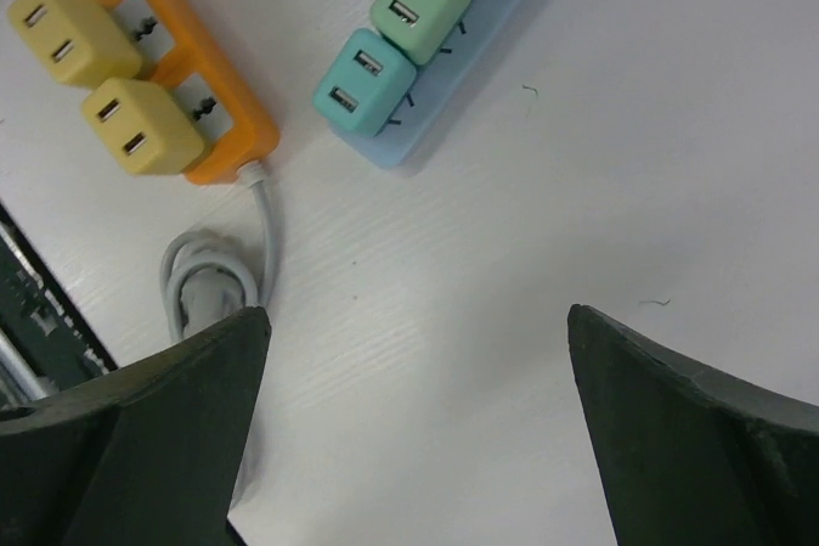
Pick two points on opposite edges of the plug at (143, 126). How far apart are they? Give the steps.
Physical size: about 4.0 cm
Opposite edges: (109, 152), (176, 102)
Size in the image = sqrt((176 - 109)^2 + (152 - 102)^2) = 84 px
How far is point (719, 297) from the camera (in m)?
0.29
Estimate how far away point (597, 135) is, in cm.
27.8
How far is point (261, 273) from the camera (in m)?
0.32
